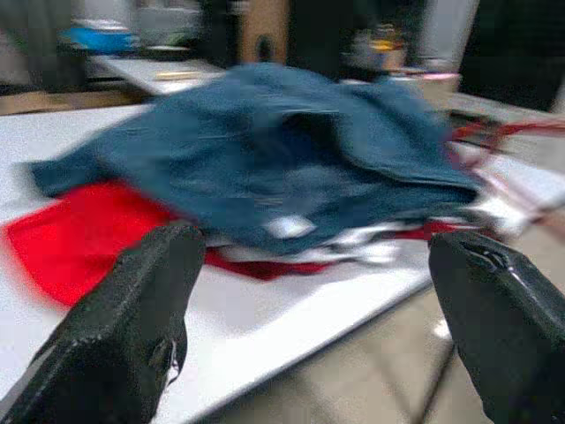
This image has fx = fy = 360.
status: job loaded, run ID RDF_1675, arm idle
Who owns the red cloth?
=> Can't tell from a photo.
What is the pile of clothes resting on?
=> The clothes are on a white tabletop.
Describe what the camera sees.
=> Two black gripper fingers face a white table with a heap of blue denim, red and white fabric, and there's a blurry cluttered room behind it.
How far does the spot at (290, 42) lie from the point of view of this shot (cm)? No need to be exact.
=> About 93 centimetres from the camera.
Report the depth value at the jacket at (291, 150). Answer in cm. No need to be exact.
=> 32 centimetres or so.
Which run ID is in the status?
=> The run ID is RDF_1675.
